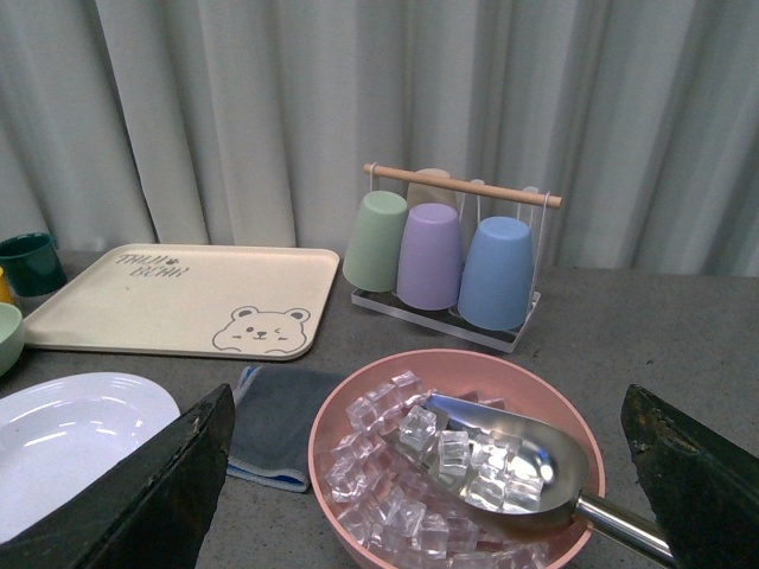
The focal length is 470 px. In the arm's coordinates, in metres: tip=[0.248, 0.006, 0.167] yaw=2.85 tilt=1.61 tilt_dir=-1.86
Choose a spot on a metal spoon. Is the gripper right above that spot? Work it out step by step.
Metal spoon: pixel (549, 451)
Where the gripper would land: below the image
Gap right in the image: about 0.101 m
Gap up in the image: about 0.151 m
Image right, in the arm's axes = (cos(yaw), sin(yaw)) = (cos(2.85), sin(2.85)) = (-0.958, 0.287)
Image up, in the arm's axes = (-sin(yaw), cos(yaw)) = (-0.287, -0.958)
Move = gap right * image right + gap up * image up = 0.101 * (-0.958, 0.287) + 0.151 * (-0.287, -0.958) = (-0.140, -0.116) m
New position = tip + move = (0.248, 0.006) + (-0.140, -0.116) = (0.108, -0.110) m
Length of the move = sqrt((-0.140)^2 + (-0.116)^2) = 0.182 m
Lined up (within 0.02 m)? 0.182 >= 0.02, so no
